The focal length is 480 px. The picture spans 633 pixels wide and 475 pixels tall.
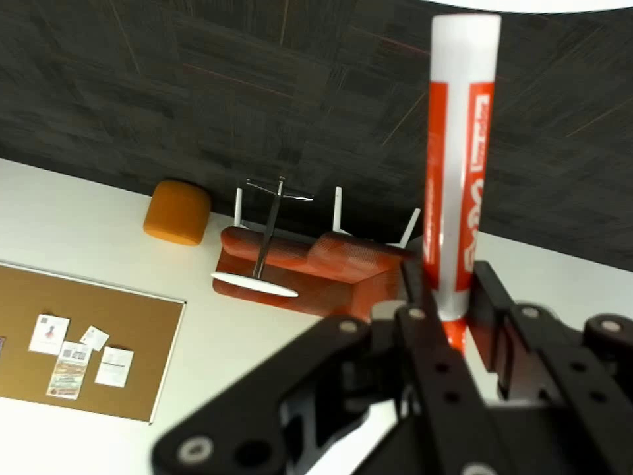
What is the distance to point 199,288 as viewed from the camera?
4.69m

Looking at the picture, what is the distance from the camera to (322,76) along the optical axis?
6.778 feet

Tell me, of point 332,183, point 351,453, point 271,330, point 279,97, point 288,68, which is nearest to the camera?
point 288,68

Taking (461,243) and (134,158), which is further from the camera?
(134,158)

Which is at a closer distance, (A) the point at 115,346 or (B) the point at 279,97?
(B) the point at 279,97

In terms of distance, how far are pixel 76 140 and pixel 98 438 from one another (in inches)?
101.22

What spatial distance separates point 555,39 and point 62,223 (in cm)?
433.9

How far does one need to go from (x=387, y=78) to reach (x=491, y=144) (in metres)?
0.72

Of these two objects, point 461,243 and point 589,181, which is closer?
point 461,243

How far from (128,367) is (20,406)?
2.902ft

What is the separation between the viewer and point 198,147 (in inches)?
129.31

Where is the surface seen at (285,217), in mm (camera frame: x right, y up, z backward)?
(-288, 190, -4598)

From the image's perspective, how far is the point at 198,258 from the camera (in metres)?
4.72

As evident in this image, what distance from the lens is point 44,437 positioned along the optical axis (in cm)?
433.8

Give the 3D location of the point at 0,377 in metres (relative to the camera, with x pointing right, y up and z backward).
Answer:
(-2.664, -1.186, -4.341)

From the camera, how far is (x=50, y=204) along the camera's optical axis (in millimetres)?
4566

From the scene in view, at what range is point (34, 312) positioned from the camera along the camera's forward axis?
174.75 inches

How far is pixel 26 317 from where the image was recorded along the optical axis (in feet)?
14.51

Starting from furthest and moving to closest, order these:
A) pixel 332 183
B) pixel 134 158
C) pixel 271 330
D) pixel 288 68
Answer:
pixel 271 330 → pixel 134 158 → pixel 332 183 → pixel 288 68

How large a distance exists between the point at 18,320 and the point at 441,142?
5.06 m

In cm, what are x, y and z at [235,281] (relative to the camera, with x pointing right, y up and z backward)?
(-60.1, -32.8, -367.0)

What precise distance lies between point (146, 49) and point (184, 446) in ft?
7.79

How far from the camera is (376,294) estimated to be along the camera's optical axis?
4.10m
